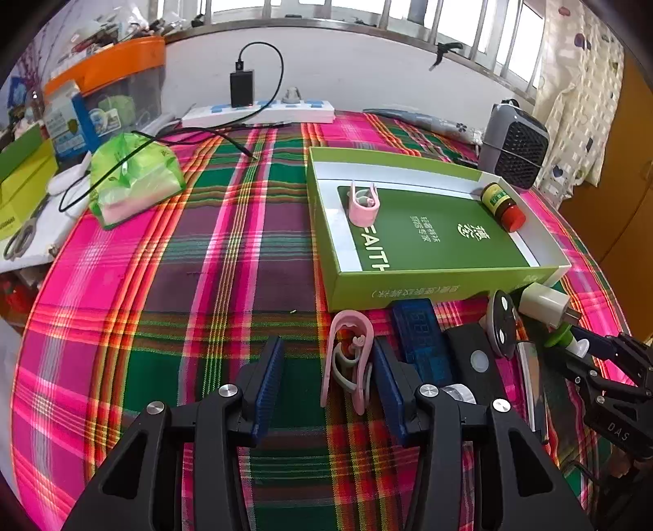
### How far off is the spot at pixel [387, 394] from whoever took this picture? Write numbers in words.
Three inches

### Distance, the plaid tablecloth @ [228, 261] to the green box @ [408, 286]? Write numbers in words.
Four inches

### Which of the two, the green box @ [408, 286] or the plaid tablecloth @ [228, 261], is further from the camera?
The plaid tablecloth

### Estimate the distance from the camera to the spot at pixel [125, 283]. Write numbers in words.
Five inches

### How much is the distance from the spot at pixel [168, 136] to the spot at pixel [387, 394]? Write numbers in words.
Eighteen inches

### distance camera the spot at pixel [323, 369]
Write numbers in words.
Five inches

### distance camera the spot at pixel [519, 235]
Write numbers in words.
Nine inches

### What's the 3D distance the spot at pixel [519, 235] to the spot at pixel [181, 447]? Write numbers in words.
Thirteen inches

